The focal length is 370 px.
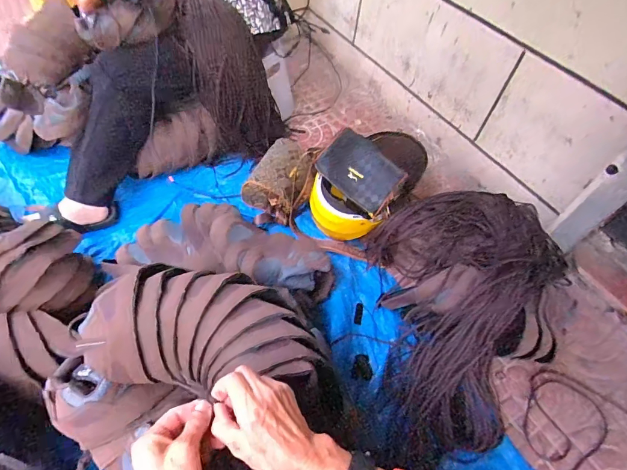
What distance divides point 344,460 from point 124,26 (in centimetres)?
103.1

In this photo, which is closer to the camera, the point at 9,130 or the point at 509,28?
the point at 509,28

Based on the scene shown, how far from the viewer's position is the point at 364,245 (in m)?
1.017

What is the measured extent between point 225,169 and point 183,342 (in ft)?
2.590

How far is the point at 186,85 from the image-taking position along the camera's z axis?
41.35 inches

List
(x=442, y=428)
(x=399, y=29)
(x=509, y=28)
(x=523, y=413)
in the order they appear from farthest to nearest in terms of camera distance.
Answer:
(x=399, y=29) > (x=509, y=28) > (x=523, y=413) > (x=442, y=428)

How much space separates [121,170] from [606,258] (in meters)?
1.443

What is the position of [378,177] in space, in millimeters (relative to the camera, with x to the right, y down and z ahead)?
(166, -146, 938)

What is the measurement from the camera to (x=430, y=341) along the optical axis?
2.677ft

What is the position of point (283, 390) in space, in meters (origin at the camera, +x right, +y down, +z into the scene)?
(-0.031, 0.158, 0.374)

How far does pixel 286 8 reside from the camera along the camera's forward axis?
3.745 feet

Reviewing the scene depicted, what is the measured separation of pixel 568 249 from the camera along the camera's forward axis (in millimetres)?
1095

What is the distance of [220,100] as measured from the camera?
111.2 centimetres

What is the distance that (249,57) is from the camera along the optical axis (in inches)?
42.25

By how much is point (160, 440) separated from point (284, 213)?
0.742 meters

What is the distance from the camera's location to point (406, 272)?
982 mm

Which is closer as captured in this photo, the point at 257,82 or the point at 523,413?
the point at 523,413

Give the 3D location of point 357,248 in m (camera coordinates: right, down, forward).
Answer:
(0.121, 0.038, 1.028)

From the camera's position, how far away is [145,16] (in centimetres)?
90.3

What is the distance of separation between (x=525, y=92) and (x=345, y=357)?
832 mm

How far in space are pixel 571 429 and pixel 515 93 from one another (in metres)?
0.849

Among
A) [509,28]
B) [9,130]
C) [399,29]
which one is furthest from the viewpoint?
[399,29]

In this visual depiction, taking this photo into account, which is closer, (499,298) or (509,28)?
(499,298)
